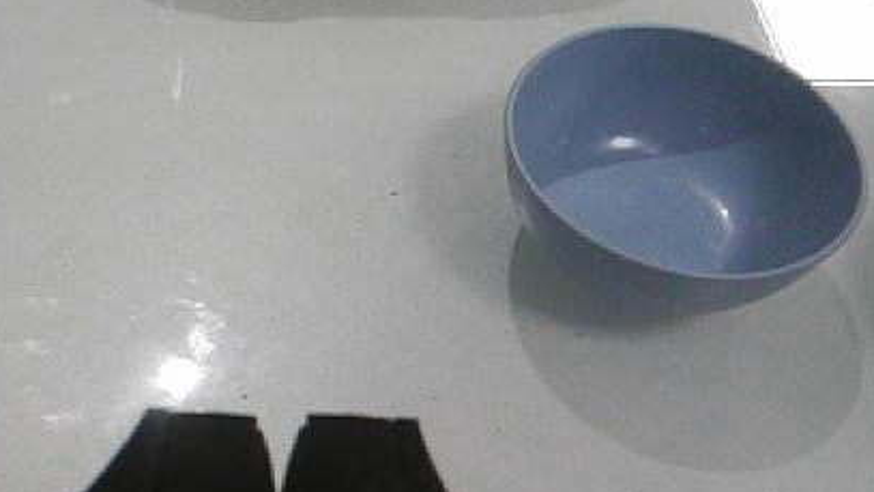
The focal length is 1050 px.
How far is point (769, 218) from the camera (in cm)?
43.1
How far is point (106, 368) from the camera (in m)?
0.403
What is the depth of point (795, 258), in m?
0.393
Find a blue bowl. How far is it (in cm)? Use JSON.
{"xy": [683, 170], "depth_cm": 46.3}
